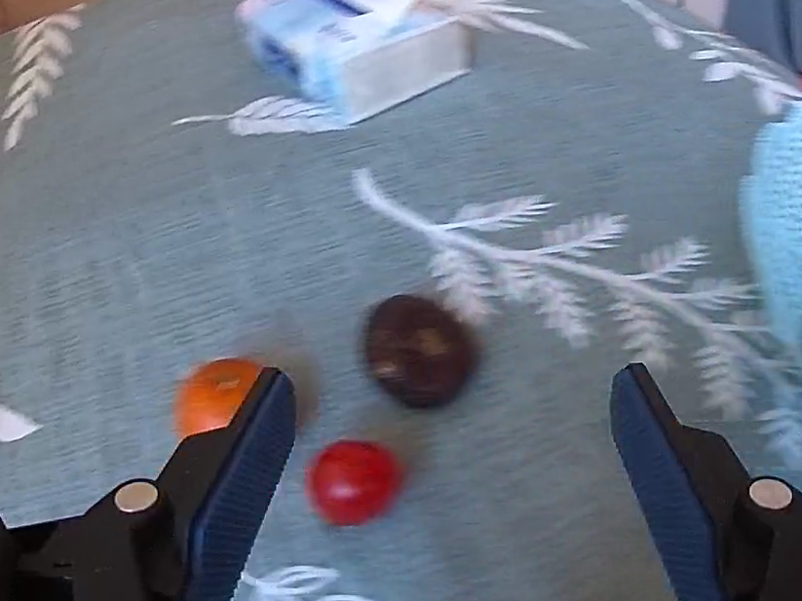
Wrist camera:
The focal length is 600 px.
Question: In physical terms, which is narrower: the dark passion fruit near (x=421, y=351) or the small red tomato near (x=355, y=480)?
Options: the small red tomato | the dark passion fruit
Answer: the small red tomato

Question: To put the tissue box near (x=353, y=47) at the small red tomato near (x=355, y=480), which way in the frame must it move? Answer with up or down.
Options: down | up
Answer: down

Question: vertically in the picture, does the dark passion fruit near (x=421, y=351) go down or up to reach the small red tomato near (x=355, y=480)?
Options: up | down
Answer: down

